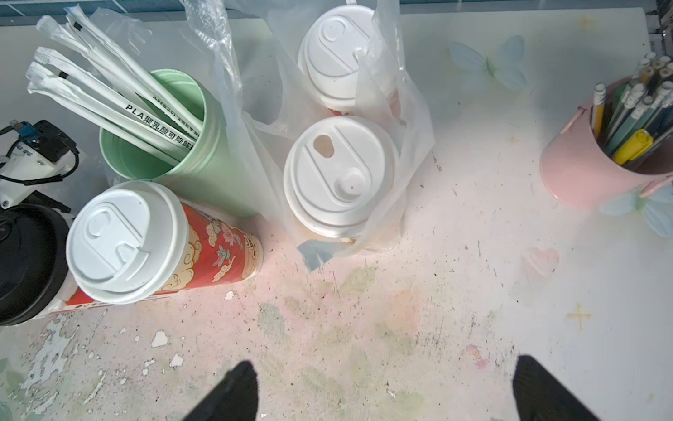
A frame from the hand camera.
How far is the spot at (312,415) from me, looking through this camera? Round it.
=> 0.37 m
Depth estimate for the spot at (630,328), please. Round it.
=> 0.31 m
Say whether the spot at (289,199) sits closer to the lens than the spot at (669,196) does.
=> Yes
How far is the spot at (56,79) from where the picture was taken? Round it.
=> 0.28 m
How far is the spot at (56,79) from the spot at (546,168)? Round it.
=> 0.50 m
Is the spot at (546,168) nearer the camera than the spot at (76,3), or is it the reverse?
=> The spot at (546,168)
